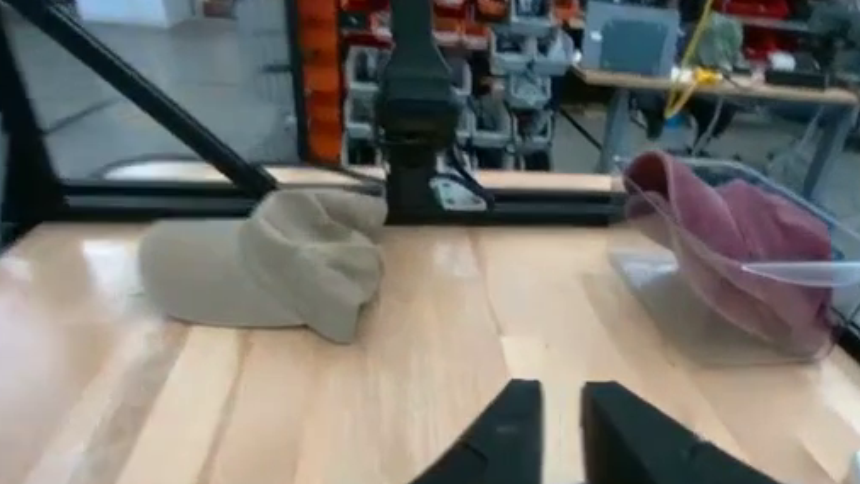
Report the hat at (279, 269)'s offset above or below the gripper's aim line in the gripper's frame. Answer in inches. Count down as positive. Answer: 2.6
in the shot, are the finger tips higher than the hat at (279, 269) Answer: no
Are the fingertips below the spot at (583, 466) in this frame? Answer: no
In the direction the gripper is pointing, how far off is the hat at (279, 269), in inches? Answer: 11.9
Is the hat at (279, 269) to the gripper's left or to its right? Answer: left
